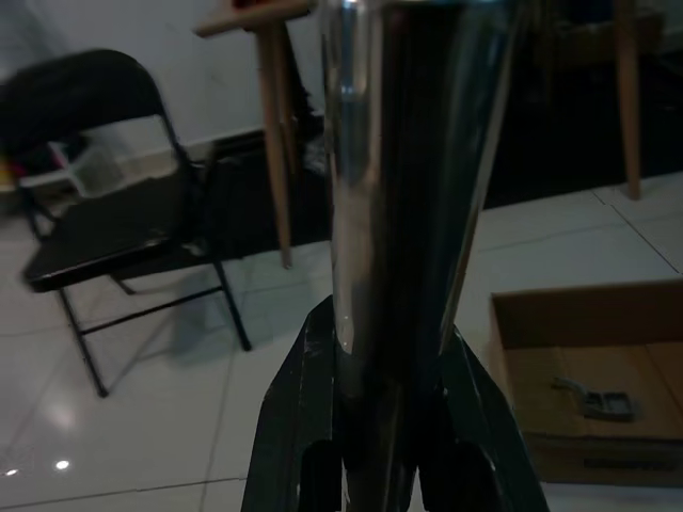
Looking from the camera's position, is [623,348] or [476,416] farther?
[623,348]

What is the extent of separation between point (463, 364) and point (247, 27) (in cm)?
112.3

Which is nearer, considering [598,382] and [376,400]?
[376,400]

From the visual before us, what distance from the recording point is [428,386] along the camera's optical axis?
0.216 ft

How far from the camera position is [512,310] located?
911 mm

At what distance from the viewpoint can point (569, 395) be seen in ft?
2.888

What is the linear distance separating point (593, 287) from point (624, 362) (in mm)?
192

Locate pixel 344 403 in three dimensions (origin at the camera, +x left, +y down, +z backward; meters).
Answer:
(0.000, 0.023, -0.070)

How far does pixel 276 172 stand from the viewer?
124.5cm

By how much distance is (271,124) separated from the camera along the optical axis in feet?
3.870

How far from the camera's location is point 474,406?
66 millimetres

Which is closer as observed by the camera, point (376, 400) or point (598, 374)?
point (376, 400)

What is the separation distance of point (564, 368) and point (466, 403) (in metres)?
0.991

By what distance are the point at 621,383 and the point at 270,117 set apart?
1041 mm

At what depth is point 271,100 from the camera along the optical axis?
1148 millimetres

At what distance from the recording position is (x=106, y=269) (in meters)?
0.982

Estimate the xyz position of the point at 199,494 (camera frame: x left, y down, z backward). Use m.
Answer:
(0.309, 0.490, -0.910)

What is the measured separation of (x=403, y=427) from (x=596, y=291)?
0.931 meters

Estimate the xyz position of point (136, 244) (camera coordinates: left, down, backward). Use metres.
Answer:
(0.475, -0.040, -0.976)

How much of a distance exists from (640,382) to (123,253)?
113.5 cm

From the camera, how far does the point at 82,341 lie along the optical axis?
1.131 meters
